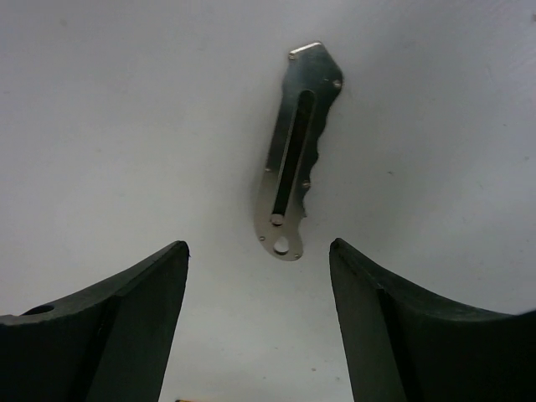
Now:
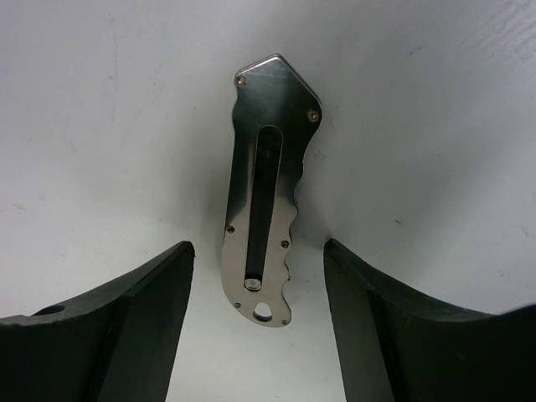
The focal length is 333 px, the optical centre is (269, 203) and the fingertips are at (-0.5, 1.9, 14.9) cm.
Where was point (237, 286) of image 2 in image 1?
[264, 221]
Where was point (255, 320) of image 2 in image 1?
[274, 253]
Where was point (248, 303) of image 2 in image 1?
[271, 237]
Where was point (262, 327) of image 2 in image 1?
[279, 260]
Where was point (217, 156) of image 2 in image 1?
[266, 112]
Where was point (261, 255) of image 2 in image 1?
[286, 194]
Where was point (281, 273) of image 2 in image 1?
[300, 211]
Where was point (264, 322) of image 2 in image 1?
[281, 256]
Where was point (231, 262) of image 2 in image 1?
[263, 199]
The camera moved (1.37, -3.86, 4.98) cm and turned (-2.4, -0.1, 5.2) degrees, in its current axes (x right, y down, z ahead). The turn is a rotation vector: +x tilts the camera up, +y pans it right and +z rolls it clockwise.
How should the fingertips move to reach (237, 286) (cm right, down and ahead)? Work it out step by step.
In image 1: (264, 221)
Lens distortion: small
With the camera's turn undone = (264, 221) rotated by (2.4, 0.1, -5.2) degrees = (266, 207)
Disparity in y = 207 - 286 = -79 px
Pixels from centre = 207 - 203 = 4 px
Depth = (focal length × move down - pixels from centre × move ahead) / disparity = (333 × (-3.86) - 4 × 4.98) / (-79) = (-1285.38 - 19.92) / (-79) = -1305.3 / (-79) = 16.5 cm
Right of the camera = (x - centre x) × depth / focal length = (237 - 269) × 16.5 / 333 = -1.6 cm
Down from the camera = (y - centre y) × depth / focal length = (286 - 203) × 16.5 / 333 = 4.1 cm
From the fingertips = (right, down, depth) - fingertips = (-1.6, 4.1, 16.5) - (-0.5, 1.9, 14.9) = (-1.1, 2.2, 1.6) cm
If I closed now, would that point be between the fingertips? no
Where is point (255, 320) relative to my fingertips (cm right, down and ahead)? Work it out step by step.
In image 1: (274, 253)
Lens distortion: small
With the camera's turn undone = (274, 253) rotated by (2.4, 0.1, -5.2) degrees = (278, 238)
Disparity in y = 238 - 320 = -82 px
Pixels from centre = 238 - 203 = 35 px
Depth = (focal length × move down - pixels from centre × move ahead) / disparity = (333 × (-3.86) - 35 × 4.98) / (-82) = (-1285.38 - 174.3) / (-82) = -1459.68 / (-82) = 17.8 cm
Right of the camera = (x - centre x) × depth / focal length = (255 - 269) × 17.8 / 333 = -0.7 cm
Down from the camera = (y - centre y) × depth / focal length = (320 - 203) × 17.8 / 333 = 6.3 cm
From the fingertips = (right, down, depth) - fingertips = (-0.7, 6.3, 17.8) - (-0.5, 1.9, 14.9) = (-0.2, 4.4, 2.9) cm
If I closed now, would that point be between the fingertips? no
